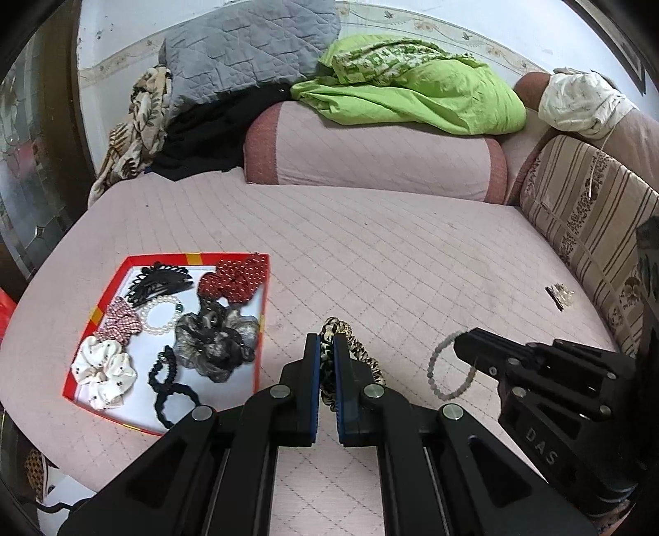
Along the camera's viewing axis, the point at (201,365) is 8.8 inches out.
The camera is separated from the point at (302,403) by 3.0 inches.
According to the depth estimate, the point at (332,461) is 7.7 inches from the camera.
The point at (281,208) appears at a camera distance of 20.4 inches.
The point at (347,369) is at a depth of 3.6 inches.
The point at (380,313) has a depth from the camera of 13.4 inches.
